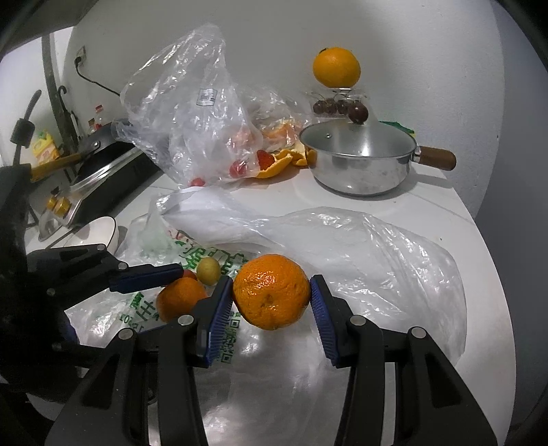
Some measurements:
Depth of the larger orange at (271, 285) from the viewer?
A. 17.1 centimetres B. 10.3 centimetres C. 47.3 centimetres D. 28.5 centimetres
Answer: B. 10.3 centimetres
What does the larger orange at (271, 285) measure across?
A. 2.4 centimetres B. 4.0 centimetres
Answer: B. 4.0 centimetres
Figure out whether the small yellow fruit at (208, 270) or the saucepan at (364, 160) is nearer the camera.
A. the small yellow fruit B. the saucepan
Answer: A. the small yellow fruit
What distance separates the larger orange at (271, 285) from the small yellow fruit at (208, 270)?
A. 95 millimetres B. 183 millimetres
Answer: A. 95 millimetres
